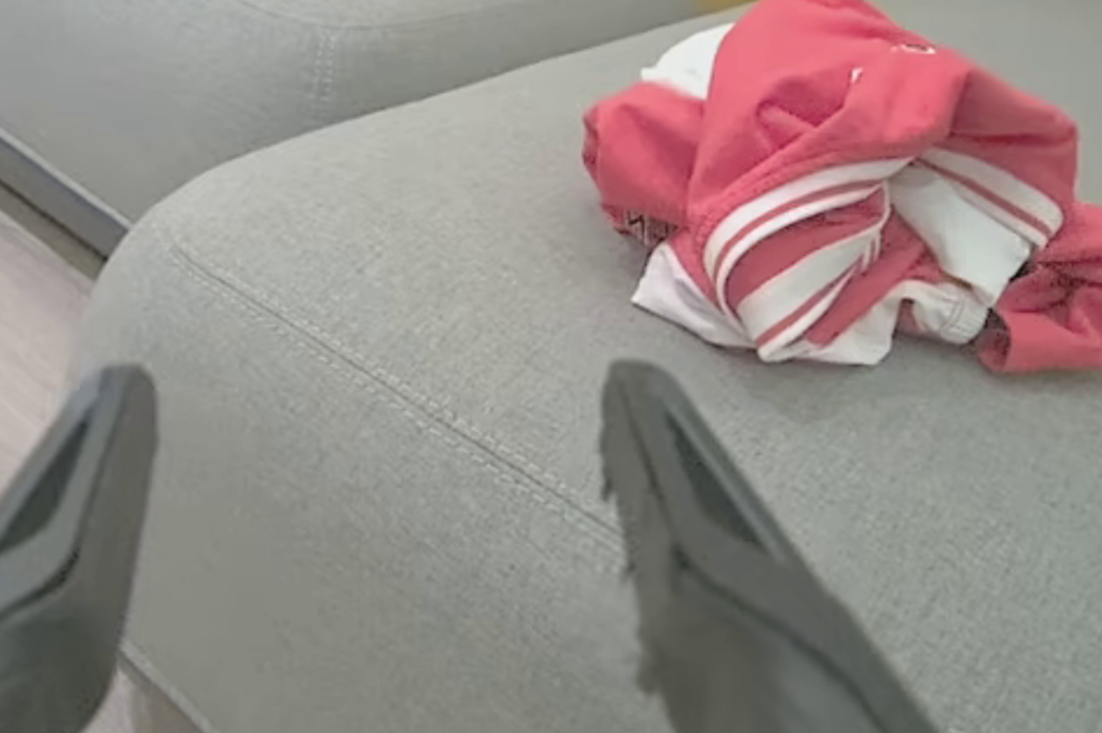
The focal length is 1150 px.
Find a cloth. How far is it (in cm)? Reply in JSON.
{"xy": [837, 176], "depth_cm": 41.2}
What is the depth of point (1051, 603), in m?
0.36
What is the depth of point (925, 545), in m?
0.38
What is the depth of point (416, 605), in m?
0.42
